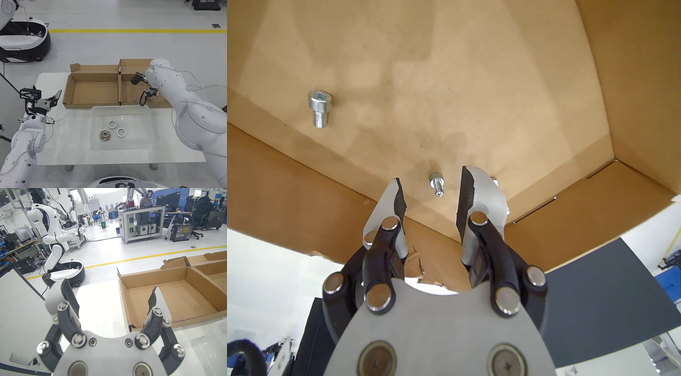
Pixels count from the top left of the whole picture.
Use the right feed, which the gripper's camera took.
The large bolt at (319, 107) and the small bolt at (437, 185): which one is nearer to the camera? The large bolt
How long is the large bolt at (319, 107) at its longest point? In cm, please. 2.3 cm
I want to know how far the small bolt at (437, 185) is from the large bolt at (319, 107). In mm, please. 93 mm
